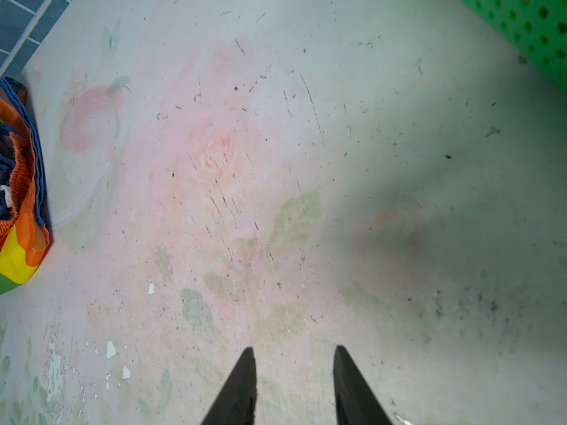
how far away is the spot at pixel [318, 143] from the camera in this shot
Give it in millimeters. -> approx. 160 mm
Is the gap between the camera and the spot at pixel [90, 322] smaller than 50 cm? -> yes
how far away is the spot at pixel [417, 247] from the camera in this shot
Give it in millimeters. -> approx. 128 mm
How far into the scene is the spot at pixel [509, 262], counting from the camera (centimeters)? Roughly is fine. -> approx. 11 cm
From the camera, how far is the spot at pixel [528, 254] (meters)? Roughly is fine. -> approx. 0.11 m
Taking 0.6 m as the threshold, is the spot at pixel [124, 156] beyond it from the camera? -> no
